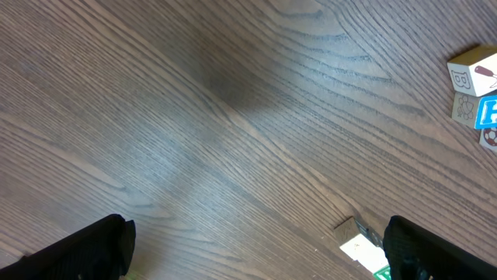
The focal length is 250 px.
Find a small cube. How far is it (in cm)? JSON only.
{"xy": [474, 66], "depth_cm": 20.6}
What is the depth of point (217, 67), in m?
0.245
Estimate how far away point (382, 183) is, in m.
0.287
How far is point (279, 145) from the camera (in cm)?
27.4
